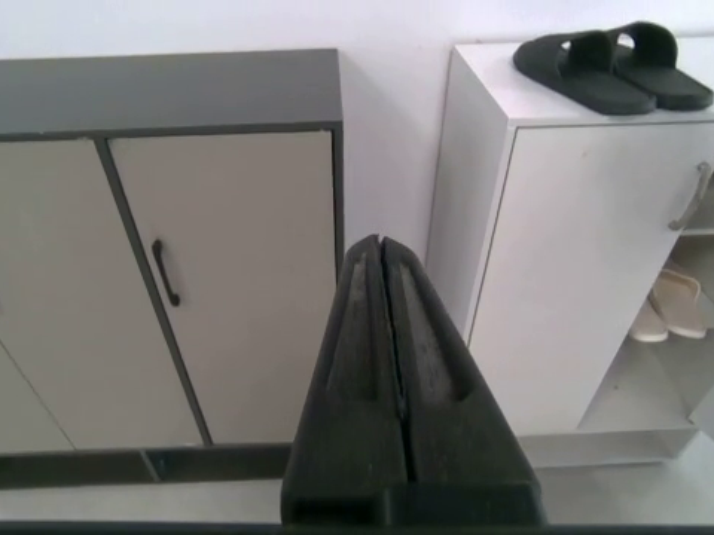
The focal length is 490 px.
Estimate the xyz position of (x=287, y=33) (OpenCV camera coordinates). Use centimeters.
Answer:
(-10.3, -34.3, 71.9)

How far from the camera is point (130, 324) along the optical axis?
678mm

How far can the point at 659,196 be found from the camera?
609 millimetres

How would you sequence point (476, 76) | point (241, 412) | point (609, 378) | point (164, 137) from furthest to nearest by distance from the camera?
point (609, 378)
point (241, 412)
point (476, 76)
point (164, 137)

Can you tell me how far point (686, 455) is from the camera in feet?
3.51

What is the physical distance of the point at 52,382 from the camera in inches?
29.81

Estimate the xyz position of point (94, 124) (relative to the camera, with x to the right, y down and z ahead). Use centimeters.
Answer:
(-28.3, -15.4, 51.7)

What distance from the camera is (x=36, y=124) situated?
1.705 feet

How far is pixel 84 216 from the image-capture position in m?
0.57

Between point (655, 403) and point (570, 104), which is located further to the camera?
point (655, 403)

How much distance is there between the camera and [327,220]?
22.86 inches

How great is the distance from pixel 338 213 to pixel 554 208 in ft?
0.86

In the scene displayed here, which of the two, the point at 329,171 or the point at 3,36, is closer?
the point at 329,171

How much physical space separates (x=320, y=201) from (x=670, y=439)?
0.96m

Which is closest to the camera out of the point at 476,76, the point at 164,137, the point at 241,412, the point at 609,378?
the point at 164,137

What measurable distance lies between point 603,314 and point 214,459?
781mm

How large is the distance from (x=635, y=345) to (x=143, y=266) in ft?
3.28

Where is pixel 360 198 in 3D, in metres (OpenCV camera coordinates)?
(0.004, -0.127, 0.911)

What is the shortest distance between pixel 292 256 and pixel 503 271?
0.921 ft

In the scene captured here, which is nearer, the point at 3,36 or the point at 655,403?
the point at 3,36

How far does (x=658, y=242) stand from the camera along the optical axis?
0.66 m

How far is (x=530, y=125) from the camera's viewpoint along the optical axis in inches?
20.96

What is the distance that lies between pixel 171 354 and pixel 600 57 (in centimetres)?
69.8
